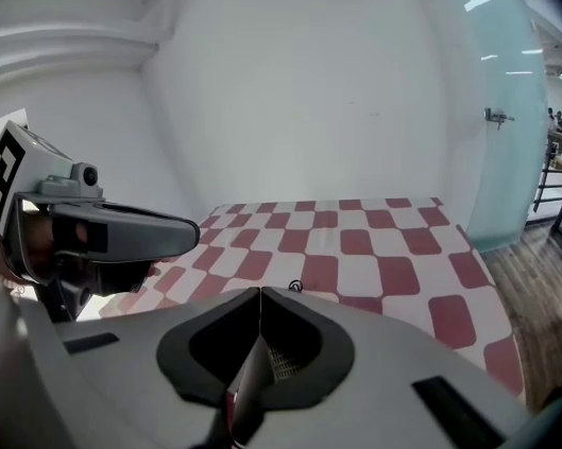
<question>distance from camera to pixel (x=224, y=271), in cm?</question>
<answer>34.0 cm</answer>
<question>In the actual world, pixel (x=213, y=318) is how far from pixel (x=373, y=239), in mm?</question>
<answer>352 mm</answer>
